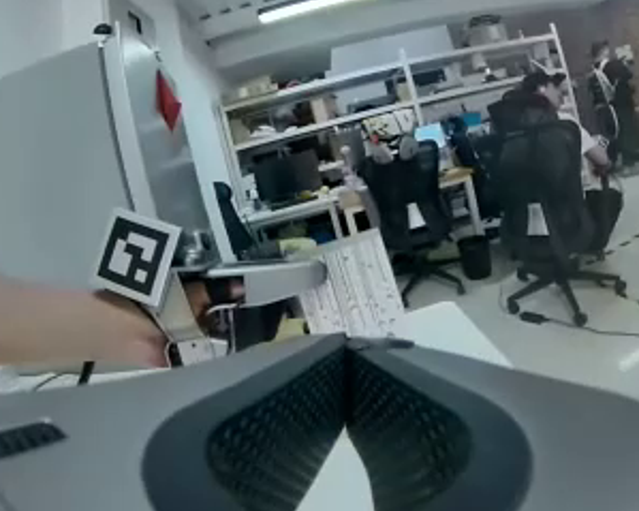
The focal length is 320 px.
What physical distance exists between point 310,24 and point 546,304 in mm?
3557

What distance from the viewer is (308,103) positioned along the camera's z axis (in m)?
3.439

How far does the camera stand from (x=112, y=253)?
0.235m

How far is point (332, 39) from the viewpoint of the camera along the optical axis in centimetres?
320.6

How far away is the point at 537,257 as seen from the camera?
1393mm

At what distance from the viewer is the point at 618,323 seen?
4.007 ft

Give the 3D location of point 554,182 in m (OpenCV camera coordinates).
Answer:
(1.058, -0.282, 1.219)

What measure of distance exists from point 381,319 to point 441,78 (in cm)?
398.3

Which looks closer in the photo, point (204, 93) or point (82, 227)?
point (82, 227)

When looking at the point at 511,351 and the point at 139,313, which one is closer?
the point at 139,313

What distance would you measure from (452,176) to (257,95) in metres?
2.069

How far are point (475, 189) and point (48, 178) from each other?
2526 mm

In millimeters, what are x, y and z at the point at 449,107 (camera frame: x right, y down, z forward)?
(1519, -1666, 3282)

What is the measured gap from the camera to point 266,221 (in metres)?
2.782

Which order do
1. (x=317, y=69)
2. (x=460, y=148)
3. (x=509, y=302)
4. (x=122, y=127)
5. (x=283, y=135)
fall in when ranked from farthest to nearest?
(x=317, y=69)
(x=283, y=135)
(x=460, y=148)
(x=509, y=302)
(x=122, y=127)

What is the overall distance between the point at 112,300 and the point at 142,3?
195.5 cm

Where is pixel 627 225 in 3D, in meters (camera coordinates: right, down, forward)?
(2.381, -0.099, 1.915)

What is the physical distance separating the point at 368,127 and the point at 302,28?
234.7cm

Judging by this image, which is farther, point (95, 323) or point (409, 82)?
point (409, 82)

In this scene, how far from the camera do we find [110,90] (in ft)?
1.930

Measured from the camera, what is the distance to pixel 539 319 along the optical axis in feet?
4.948

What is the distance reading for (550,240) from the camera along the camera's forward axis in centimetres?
131.3

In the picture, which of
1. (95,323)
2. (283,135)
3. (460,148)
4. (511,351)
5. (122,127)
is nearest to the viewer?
(95,323)
